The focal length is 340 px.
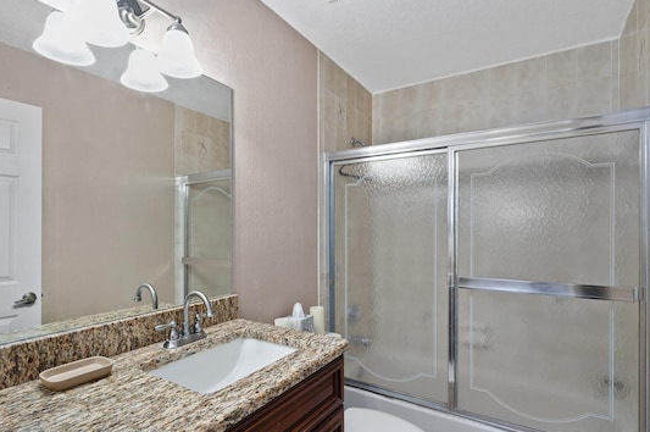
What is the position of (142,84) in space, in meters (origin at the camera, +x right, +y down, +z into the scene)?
(-0.65, -0.46, 1.19)

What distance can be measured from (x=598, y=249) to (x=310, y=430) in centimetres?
151

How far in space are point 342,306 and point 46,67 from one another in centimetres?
185

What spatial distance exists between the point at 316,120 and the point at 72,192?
1.43 meters

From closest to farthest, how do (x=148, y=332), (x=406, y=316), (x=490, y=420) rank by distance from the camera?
(x=148, y=332) < (x=490, y=420) < (x=406, y=316)

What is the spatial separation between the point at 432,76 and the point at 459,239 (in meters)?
1.35

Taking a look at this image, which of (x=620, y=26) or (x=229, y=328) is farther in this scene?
(x=620, y=26)

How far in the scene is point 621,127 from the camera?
1508mm

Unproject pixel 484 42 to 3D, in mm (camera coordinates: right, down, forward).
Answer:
(946, -1033, 2162)

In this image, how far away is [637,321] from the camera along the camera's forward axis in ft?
4.87

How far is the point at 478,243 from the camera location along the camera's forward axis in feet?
6.18

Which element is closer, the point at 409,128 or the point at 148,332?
the point at 148,332

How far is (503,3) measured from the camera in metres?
1.82

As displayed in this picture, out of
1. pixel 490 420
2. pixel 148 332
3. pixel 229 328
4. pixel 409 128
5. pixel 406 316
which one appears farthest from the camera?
pixel 409 128

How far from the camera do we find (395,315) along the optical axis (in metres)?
2.19

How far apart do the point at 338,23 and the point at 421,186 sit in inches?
39.6

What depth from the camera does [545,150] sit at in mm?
1715

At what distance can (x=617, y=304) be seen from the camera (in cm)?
157

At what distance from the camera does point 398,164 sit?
2081 millimetres

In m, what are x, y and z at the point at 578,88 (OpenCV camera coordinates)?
(1.55, -0.78, 2.24)

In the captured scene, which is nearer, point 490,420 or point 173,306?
point 173,306

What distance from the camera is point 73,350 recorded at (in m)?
0.91

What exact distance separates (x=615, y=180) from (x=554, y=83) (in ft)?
3.29
